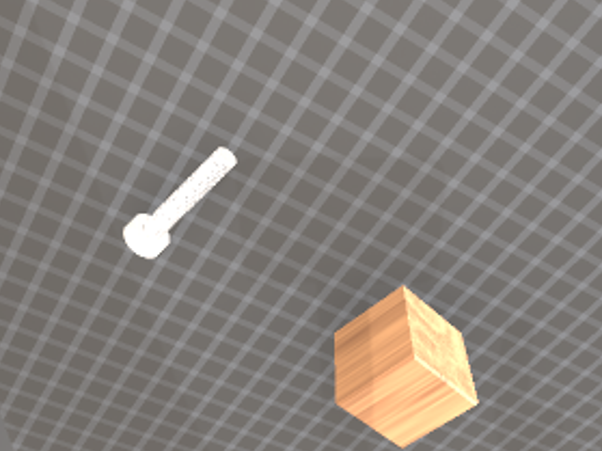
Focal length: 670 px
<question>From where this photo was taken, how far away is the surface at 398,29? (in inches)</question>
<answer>6.0 inches</answer>
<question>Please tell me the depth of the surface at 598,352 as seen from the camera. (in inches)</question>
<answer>8.4 inches</answer>
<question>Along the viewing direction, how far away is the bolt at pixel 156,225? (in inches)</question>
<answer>7.0 inches</answer>
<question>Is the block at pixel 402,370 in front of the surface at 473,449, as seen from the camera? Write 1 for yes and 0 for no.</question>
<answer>1</answer>
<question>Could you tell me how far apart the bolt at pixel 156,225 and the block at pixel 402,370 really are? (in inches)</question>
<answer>2.9 inches</answer>
